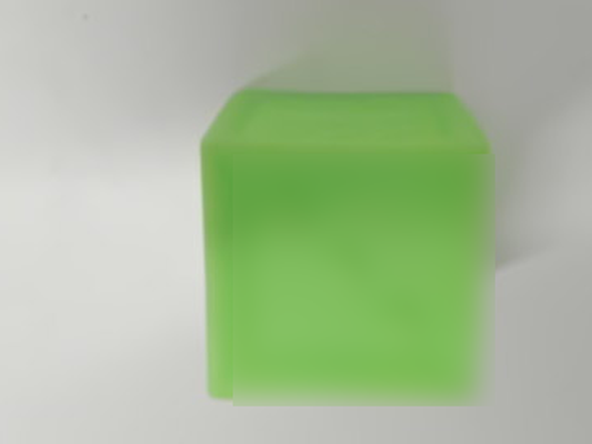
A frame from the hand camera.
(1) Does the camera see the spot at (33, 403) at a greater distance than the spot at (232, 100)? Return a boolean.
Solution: true
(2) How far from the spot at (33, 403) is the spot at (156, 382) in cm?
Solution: 3.5cm
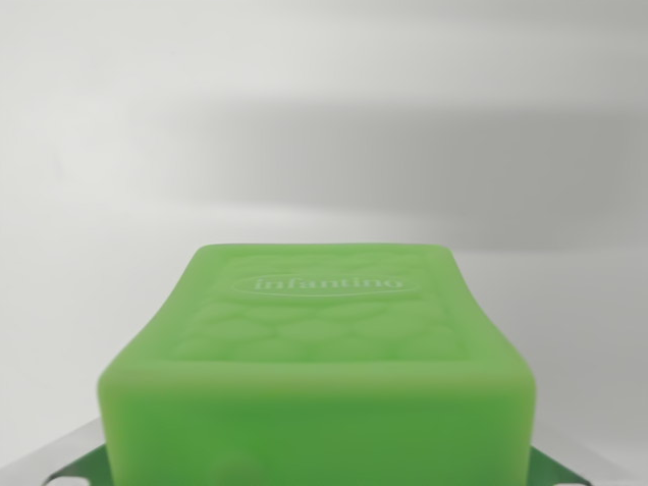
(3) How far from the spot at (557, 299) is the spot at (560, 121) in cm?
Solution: 8.4cm
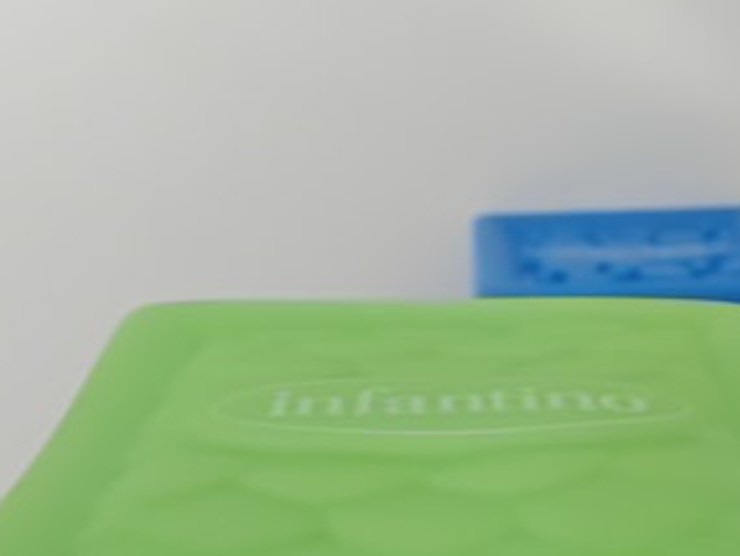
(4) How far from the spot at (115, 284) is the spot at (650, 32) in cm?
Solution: 11.0cm
